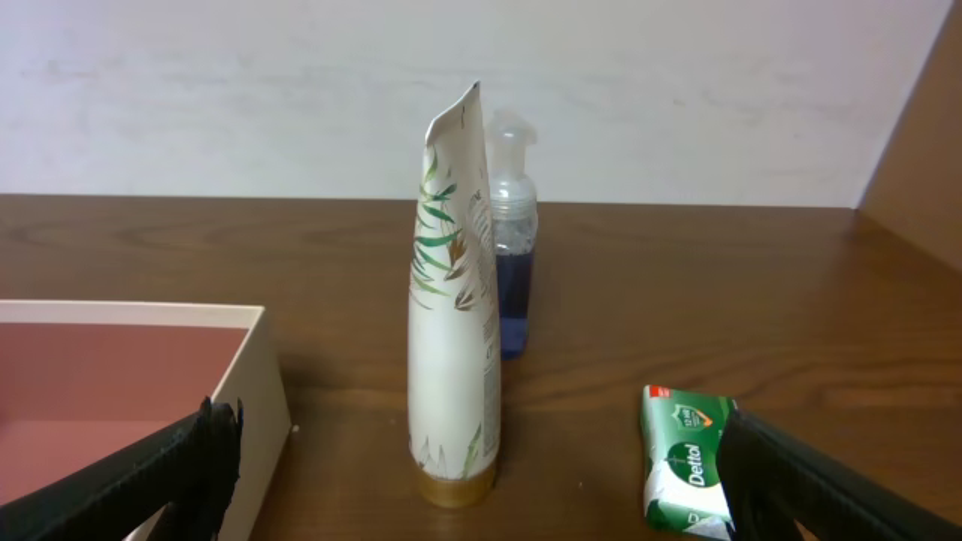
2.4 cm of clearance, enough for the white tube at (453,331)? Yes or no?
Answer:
No
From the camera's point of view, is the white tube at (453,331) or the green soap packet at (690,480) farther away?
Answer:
Looks like the green soap packet.
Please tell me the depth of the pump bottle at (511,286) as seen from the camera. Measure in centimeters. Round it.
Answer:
Looks like 34 cm.
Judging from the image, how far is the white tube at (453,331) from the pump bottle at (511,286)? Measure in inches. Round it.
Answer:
Close to 5 in.
